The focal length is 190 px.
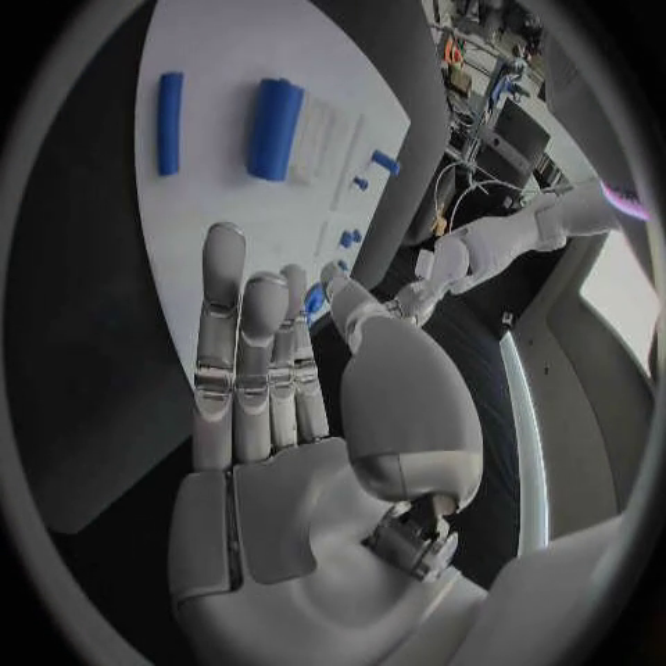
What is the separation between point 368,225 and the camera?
0.357m

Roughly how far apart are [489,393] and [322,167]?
2179 mm

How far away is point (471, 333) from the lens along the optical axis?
204.6 cm

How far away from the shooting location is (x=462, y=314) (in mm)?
2281

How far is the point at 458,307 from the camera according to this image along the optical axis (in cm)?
235.1

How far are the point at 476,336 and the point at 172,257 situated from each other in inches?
116.24

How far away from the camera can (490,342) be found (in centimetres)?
229.2

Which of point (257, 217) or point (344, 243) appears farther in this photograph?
point (344, 243)

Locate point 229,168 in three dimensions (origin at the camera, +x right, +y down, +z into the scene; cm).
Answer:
(-7.3, -10.0, 11.1)

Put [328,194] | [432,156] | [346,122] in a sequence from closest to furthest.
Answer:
[346,122]
[328,194]
[432,156]

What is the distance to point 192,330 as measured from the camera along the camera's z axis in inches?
6.34

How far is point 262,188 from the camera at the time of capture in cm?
14.4

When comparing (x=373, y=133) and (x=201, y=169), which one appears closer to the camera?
(x=201, y=169)

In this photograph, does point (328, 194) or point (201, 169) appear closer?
point (201, 169)

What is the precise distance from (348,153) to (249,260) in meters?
0.158

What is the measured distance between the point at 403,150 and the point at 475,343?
242.9 centimetres

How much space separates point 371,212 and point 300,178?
21.1cm

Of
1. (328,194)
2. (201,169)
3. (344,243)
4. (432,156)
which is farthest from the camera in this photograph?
(432,156)

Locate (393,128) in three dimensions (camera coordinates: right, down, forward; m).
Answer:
(0.104, -0.254, 0.215)

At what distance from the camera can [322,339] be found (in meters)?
1.002

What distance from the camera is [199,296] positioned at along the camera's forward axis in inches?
5.92

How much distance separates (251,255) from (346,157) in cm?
14.9

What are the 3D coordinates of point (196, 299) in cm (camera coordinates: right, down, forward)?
(-12.1, -2.5, 14.9)
